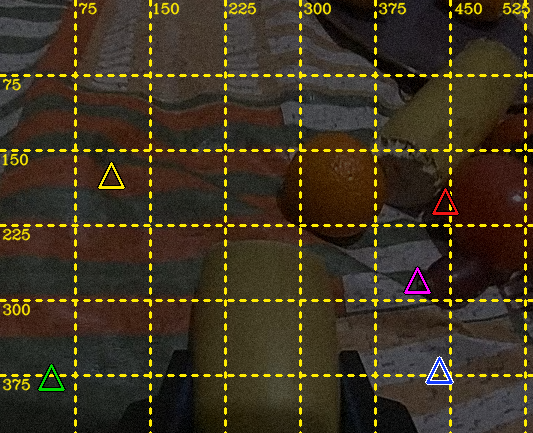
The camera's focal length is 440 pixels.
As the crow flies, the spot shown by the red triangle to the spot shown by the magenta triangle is 3.4 cm.
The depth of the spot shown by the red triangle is 16.4 cm.
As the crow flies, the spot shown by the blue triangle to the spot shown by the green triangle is 11.6 cm.
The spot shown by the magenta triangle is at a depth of 15.5 cm.
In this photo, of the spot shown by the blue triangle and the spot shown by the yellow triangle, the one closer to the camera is the spot shown by the blue triangle.
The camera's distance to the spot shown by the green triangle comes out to 10.6 cm.
